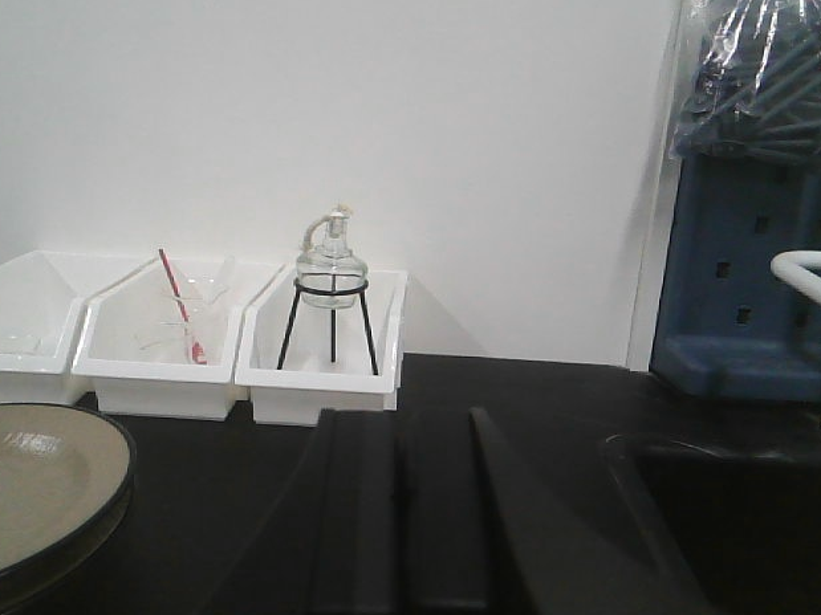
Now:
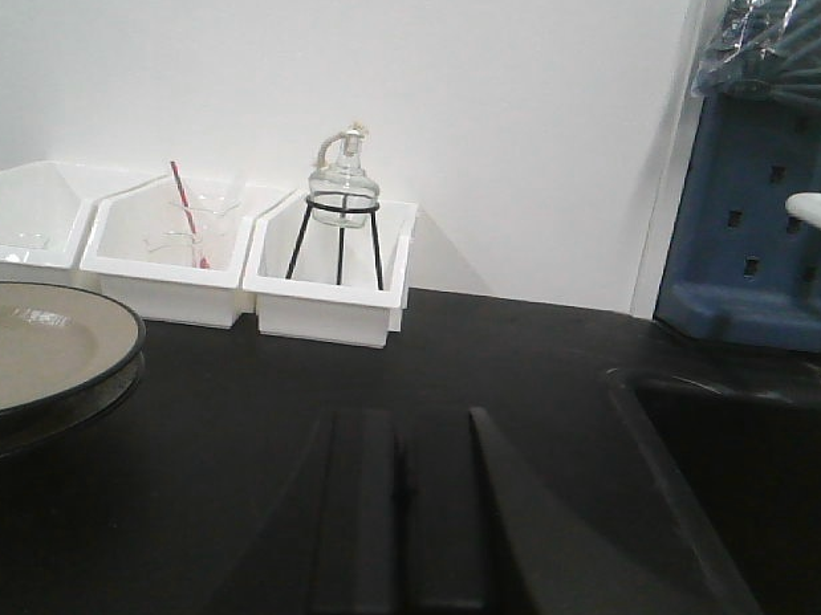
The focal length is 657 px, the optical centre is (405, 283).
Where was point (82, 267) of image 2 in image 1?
[74, 371]
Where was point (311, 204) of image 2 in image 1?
[299, 288]
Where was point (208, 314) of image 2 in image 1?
[203, 408]
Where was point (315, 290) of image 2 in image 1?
[307, 380]
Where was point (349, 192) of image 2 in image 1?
[337, 273]
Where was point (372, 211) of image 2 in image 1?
[361, 290]
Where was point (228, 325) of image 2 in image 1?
[223, 417]
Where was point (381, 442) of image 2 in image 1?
on the gripper
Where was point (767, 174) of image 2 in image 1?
[751, 225]
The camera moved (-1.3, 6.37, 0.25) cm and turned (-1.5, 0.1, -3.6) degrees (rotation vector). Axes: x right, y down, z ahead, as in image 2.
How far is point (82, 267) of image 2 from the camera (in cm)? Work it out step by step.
Same point in image 1: (74, 371)
Lens distortion: small
With the camera's turn undone = (74, 371) rotated by (1.5, -0.1, 3.6) degrees = (69, 333)
Shift in y = 333 − 267 = 66 px
Pixels from centre = 333 − 283 = 50 px
Depth = (focal length × move down − pixels from centre × move ahead) / shift = (657 × 6.37 − 50 × 0.25) / 66 = (4185.09 − 12.5) / 66 = 4172.59 / 66 = 63.2 cm
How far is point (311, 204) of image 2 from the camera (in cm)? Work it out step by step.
Same point in image 1: (299, 288)
Lens distortion: small
With the camera's turn undone = (299, 288) rotated by (1.5, -0.1, 3.6) degrees = (298, 264)
Shift in y = 264 − 204 = 60 px
Pixels from centre = 264 − 283 = -19 px
Depth = (focal length × move down − pixels from centre × move ahead) / shift = (657 × 6.37 − (-19) × 0.25) / 60 = (4185.09 − (-4.75)) / 60 = 4189.84 / 60 = 69.8 cm
